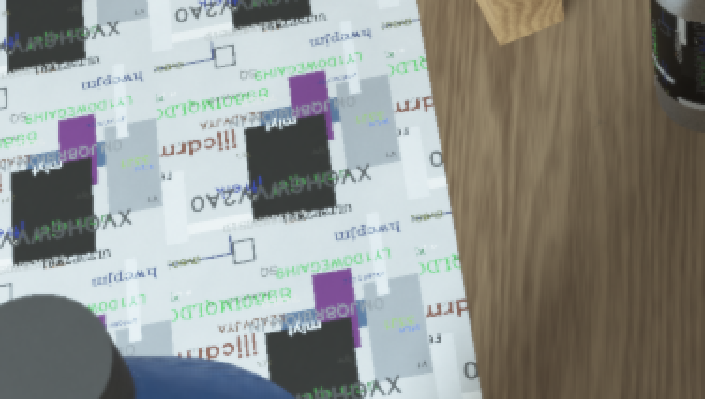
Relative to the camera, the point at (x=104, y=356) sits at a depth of three hundred fifty-three millimetres.
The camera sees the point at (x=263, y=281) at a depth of seven hundred twenty-five millimetres.
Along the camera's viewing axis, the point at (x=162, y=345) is seven hundred eighteen millimetres out.
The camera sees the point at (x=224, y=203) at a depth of seven hundred forty-six millimetres.
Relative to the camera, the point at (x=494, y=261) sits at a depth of seven hundred thirteen millimetres.
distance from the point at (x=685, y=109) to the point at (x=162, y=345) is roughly two hundred six millimetres
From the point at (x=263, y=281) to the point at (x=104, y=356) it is three hundred seventy-two millimetres.
